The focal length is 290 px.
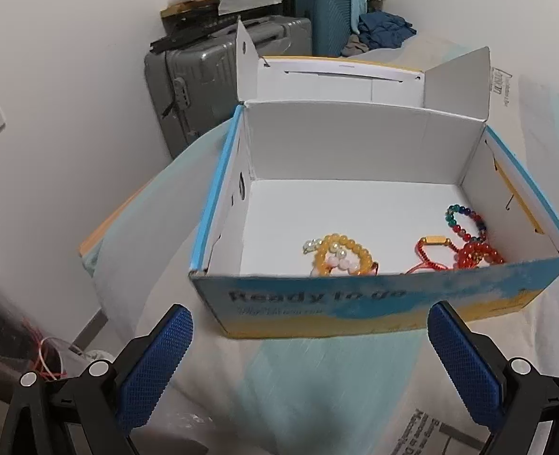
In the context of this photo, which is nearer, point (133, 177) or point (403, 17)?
point (133, 177)

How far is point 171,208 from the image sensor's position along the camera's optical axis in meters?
0.413

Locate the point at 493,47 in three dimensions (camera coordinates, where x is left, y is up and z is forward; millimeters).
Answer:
(-832, 730, 771)

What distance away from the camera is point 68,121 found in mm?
551

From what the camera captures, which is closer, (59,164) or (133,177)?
(59,164)

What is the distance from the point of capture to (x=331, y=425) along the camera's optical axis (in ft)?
0.725

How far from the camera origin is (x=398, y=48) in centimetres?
86.4

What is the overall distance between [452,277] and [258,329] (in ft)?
0.549

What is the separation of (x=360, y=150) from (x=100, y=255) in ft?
1.348

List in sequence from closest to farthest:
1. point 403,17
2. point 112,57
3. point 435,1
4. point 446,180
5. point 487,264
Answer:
point 487,264, point 446,180, point 112,57, point 435,1, point 403,17

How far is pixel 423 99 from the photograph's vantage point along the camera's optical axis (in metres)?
0.519

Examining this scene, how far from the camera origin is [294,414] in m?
0.233

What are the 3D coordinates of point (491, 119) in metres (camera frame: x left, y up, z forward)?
(-0.535, 0.282, 0.569)

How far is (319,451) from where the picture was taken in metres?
0.216

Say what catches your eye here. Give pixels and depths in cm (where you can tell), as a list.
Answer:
- multicolored bead bracelet (464, 220)
- bed (312, 401): 23.5 cm
- red bead bracelet (479, 255)
- yellow bead bracelet (343, 253)
- open cardboard box (377, 305): 21.2 cm
- red cord bracelet (429, 248)

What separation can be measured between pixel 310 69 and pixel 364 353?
0.501 metres

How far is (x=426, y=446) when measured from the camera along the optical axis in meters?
0.187

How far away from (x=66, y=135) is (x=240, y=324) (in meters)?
0.670
